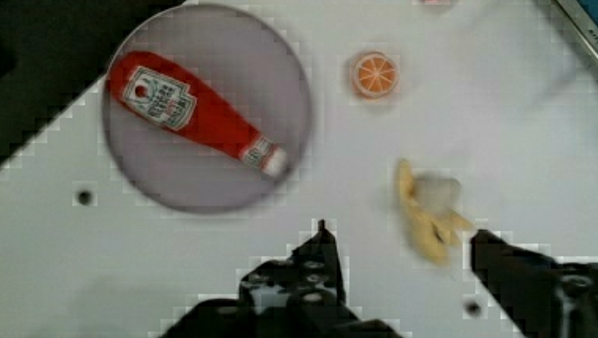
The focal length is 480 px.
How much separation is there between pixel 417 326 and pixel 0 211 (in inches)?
20.30

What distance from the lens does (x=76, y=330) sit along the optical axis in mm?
582

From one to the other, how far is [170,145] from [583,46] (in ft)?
1.726

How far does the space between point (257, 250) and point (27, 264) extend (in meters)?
0.269

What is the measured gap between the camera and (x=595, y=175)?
23.70 inches

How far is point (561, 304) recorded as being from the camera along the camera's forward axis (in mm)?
119

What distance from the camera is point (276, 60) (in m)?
0.586

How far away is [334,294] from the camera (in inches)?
4.48

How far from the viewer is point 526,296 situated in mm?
139

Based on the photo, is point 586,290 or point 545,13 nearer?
point 586,290

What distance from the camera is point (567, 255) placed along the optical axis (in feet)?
1.973

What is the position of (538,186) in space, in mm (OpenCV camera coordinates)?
(299, 22, 600)

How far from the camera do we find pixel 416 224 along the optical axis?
1.947 feet

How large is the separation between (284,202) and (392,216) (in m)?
0.134

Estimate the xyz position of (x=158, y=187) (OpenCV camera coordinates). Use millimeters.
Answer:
(-167, 22, 583)

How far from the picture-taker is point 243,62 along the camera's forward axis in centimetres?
58.3

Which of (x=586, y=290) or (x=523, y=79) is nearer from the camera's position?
(x=586, y=290)

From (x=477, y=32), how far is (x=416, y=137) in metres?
0.153

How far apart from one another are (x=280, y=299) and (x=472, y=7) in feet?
1.905

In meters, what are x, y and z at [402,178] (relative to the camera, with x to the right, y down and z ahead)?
(0.126, 0.012, 0.590)
